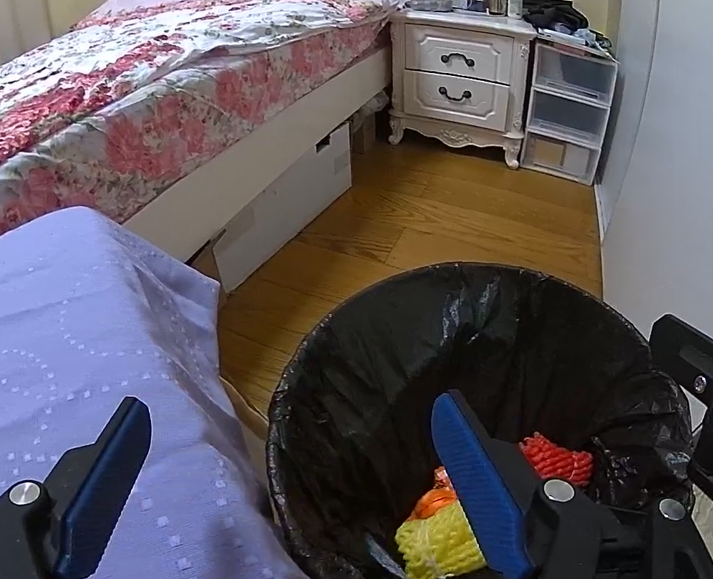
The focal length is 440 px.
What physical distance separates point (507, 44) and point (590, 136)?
47.3 cm

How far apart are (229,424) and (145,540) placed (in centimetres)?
12.3

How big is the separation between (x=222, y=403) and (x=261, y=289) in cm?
90.8

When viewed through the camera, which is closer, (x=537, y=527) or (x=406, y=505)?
(x=537, y=527)

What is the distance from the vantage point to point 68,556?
0.052m

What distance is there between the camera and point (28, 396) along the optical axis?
153mm

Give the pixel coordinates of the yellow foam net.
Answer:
(435, 549)

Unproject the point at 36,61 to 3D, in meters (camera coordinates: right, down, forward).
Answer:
(-1.008, -0.763, 1.004)

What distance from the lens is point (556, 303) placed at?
32.5 cm

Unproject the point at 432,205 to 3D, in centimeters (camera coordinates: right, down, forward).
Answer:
(25.9, -27.7, 143.8)

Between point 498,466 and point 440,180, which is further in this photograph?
point 440,180

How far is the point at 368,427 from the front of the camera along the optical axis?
29.2 centimetres

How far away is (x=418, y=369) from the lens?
1.028 feet

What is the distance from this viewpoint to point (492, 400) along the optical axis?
1.112 feet

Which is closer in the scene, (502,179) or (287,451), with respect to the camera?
(287,451)

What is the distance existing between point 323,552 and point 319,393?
0.359ft

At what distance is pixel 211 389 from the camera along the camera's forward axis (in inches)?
10.10

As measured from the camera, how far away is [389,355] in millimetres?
309
